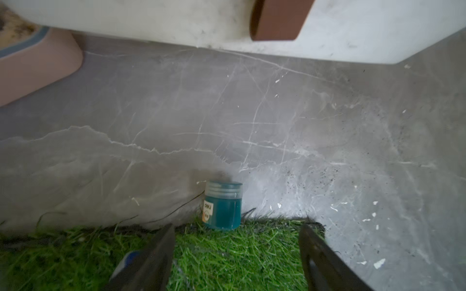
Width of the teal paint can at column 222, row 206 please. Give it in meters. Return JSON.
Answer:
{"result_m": 0.032}
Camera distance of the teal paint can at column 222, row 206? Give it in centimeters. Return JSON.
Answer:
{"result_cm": 13.1}
